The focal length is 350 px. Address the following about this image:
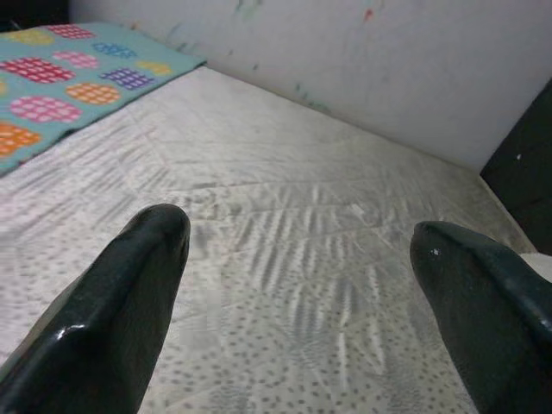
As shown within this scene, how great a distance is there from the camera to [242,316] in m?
0.502

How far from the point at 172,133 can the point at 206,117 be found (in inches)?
6.56

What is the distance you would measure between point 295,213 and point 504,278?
69.4 centimetres

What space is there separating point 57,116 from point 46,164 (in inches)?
7.21

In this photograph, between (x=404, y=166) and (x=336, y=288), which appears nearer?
(x=336, y=288)

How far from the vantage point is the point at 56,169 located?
24.60 inches

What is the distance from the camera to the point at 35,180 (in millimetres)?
587

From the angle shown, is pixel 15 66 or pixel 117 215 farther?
pixel 15 66

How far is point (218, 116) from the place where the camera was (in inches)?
40.88

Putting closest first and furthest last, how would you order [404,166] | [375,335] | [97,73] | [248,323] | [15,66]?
[248,323]
[375,335]
[15,66]
[97,73]
[404,166]

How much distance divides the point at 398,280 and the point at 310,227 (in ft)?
0.669

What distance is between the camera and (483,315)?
70 mm

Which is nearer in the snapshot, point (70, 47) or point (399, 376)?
point (399, 376)

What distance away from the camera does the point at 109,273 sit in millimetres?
65

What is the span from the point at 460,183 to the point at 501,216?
188mm

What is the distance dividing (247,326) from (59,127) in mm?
578

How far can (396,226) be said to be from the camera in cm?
86.9

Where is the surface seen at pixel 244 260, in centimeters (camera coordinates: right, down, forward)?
(-5.9, 9.3, 59.3)

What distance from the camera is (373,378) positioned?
1.615ft

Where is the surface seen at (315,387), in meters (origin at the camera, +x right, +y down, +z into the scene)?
(0.046, 0.235, 0.452)

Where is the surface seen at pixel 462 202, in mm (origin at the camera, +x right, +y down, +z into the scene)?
(596, -11, 1143)

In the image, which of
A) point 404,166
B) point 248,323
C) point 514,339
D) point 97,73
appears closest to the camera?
point 514,339

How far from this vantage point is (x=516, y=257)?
0.240 ft
